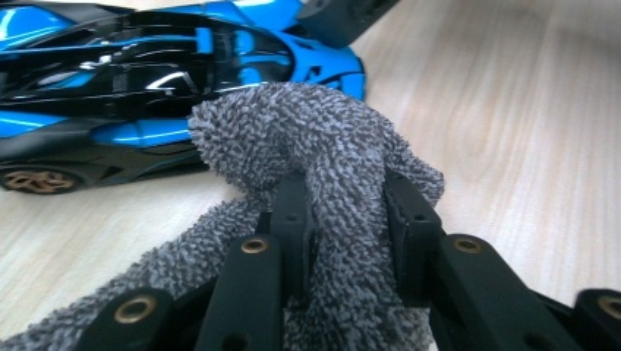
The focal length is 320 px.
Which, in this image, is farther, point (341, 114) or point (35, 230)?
point (35, 230)

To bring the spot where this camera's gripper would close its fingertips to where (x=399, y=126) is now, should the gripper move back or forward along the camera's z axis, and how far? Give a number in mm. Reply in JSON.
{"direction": "forward", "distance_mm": 30}

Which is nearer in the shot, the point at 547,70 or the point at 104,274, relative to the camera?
the point at 104,274

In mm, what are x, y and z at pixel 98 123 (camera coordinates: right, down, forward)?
(-65, -16, 97)

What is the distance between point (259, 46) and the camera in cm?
12.1

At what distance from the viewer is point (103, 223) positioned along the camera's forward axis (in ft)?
0.366

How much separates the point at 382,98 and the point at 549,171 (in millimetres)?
83

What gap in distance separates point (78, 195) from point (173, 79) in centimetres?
5.7

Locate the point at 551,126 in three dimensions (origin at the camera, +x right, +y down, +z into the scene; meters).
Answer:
(0.119, -0.024, 0.155)

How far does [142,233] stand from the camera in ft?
0.368

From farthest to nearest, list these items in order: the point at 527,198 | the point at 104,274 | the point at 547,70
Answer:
the point at 547,70 > the point at 527,198 > the point at 104,274

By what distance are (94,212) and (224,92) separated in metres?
0.064

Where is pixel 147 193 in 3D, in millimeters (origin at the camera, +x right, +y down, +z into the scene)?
(-61, 7, 118)

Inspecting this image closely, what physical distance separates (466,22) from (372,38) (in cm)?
6.0

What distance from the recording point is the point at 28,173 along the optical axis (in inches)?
3.87

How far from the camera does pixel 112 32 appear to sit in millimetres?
105

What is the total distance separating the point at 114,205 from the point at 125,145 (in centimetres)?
2.8

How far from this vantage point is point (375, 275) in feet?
0.219

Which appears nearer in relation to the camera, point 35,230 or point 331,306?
point 331,306

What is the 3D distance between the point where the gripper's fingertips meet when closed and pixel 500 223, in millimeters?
72

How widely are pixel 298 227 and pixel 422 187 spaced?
42mm

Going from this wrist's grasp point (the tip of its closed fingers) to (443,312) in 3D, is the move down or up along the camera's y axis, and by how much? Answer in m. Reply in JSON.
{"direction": "down", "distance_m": 0.019}

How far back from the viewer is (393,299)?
0.217ft

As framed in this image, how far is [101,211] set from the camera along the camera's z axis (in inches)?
4.45

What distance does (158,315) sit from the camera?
2.06 inches

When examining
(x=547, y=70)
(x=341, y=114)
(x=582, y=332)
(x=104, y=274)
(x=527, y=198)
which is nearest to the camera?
(x=582, y=332)

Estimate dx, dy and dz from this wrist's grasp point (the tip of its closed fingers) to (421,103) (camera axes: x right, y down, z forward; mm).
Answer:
(43, -42, 37)
